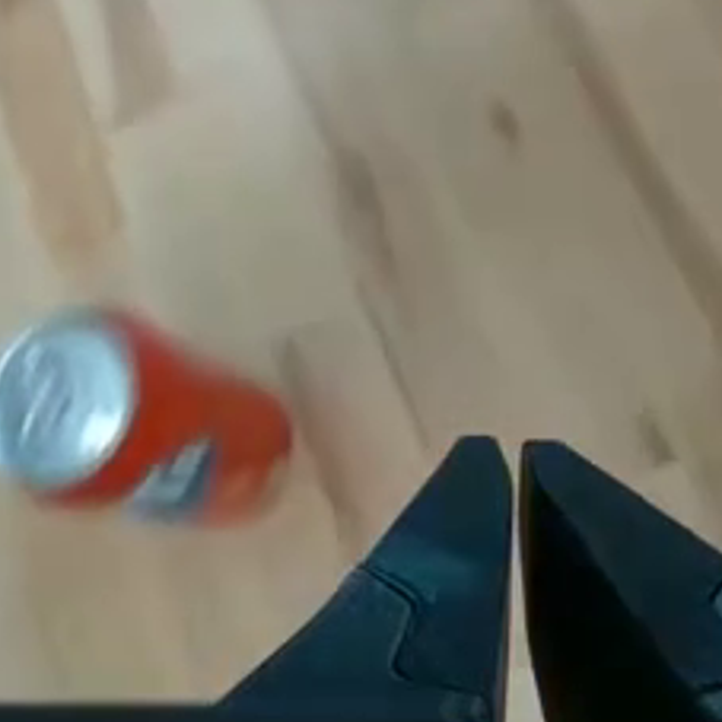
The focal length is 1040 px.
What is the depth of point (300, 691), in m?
0.059
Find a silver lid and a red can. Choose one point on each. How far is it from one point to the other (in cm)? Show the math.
Silver lid: pixel (62, 383), depth ≈ 31.5 cm
Red can: pixel (125, 424), depth ≈ 30.8 cm
Offset across the image ≈ 2.5 cm
Depth offset = 31.5 - 30.8 = 0.7 cm
Total distance = sqrt(offset across the image^2 + depth offset^2) = sqrt(2.5^2 + 0.7^2) = 2.6 cm
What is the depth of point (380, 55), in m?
0.459
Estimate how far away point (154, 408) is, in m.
0.317
